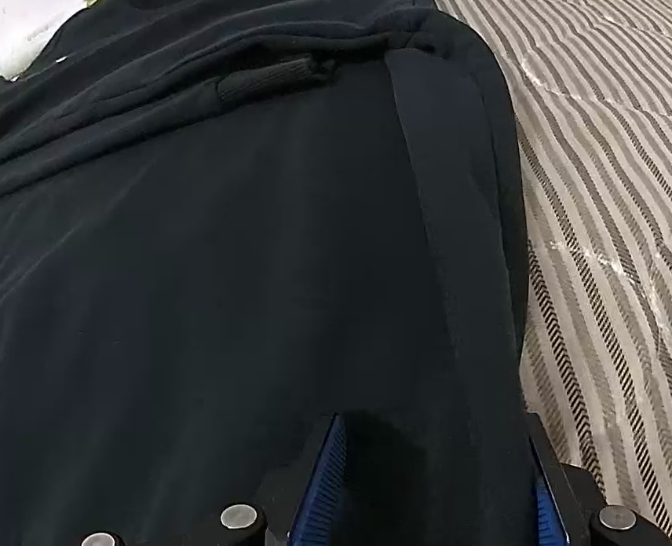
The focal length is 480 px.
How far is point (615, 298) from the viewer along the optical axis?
12.0 centimetres

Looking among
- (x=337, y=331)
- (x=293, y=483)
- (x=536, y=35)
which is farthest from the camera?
(x=536, y=35)

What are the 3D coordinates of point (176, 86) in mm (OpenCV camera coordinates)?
(-95, -106, 256)

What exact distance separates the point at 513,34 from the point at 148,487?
262mm

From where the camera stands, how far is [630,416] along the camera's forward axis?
0.333ft

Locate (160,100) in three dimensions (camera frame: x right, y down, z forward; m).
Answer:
(-0.104, -0.098, 0.257)

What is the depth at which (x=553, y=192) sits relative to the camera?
148mm

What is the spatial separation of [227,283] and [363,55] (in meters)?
0.146

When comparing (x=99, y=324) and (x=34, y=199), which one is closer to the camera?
(x=99, y=324)

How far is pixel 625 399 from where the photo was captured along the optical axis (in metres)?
0.105

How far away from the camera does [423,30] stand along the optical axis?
0.223m

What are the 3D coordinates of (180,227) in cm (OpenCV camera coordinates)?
(-6.2, -1.8, 18.8)

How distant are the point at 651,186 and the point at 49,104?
39.8 cm

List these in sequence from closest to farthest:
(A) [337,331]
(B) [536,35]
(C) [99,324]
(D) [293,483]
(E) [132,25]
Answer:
(D) [293,483] → (A) [337,331] → (C) [99,324] → (B) [536,35] → (E) [132,25]

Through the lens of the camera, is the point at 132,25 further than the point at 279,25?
Yes

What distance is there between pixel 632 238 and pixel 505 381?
6.7 cm

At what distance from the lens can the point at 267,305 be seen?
5.95 inches

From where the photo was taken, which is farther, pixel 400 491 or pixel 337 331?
pixel 337 331

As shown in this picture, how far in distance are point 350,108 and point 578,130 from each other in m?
0.099

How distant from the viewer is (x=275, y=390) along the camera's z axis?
13.2 centimetres

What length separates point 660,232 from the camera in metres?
0.128

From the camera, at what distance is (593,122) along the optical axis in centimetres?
16.7

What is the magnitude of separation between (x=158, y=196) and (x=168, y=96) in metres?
0.086
